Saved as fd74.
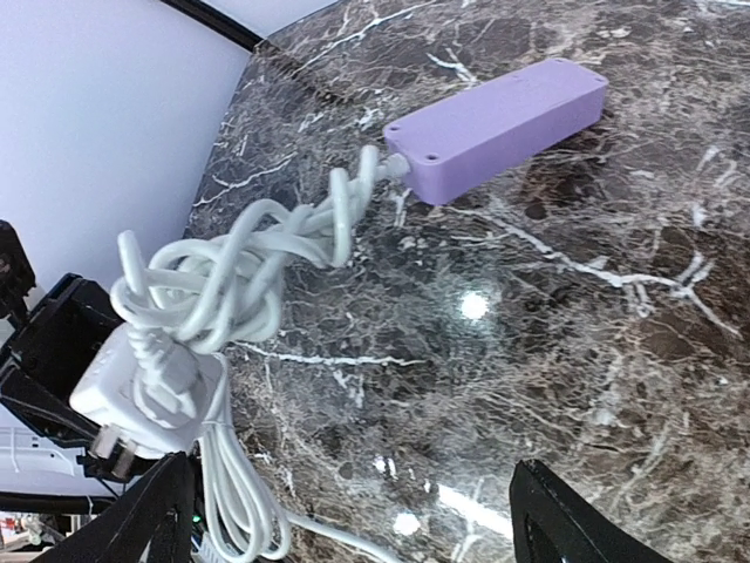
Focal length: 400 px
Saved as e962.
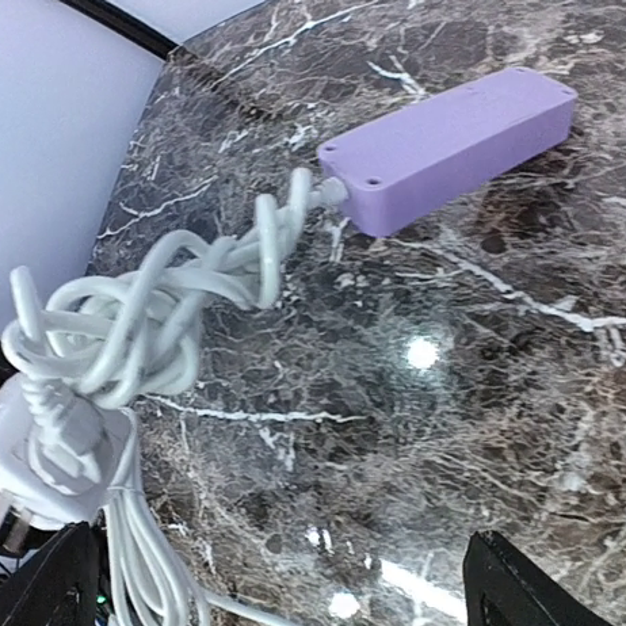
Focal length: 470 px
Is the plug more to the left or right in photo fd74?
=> left
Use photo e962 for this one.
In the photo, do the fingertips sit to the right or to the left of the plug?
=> right
